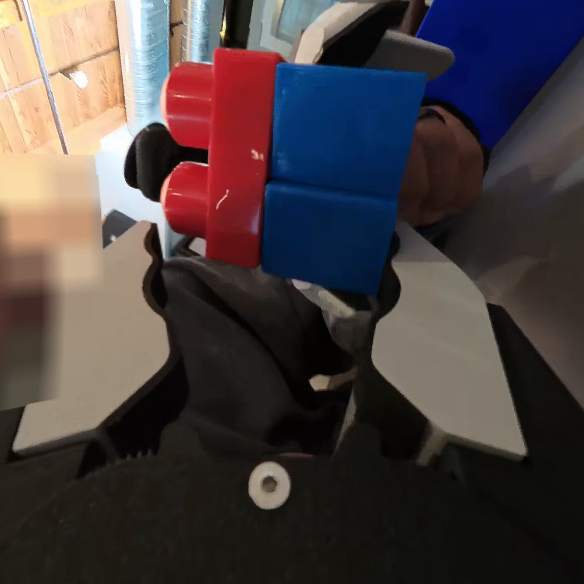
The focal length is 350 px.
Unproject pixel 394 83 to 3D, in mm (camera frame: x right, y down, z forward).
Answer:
(25, -52, 81)

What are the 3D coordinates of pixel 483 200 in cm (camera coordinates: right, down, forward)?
(14.6, -7.3, 26.7)

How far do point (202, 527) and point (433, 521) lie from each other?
0.030m

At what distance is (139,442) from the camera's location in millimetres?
71

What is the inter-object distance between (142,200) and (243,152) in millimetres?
3874

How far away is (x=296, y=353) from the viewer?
466mm

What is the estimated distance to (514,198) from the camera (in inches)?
8.71

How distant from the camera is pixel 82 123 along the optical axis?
3182mm

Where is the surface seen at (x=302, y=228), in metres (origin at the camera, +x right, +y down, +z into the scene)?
(0.003, -0.020, 0.102)

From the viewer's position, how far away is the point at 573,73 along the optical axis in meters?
0.218

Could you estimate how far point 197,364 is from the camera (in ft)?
1.401

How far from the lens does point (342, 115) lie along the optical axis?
8.7cm

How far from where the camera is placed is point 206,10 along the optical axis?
9.371 ft

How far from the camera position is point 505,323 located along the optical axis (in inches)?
3.37
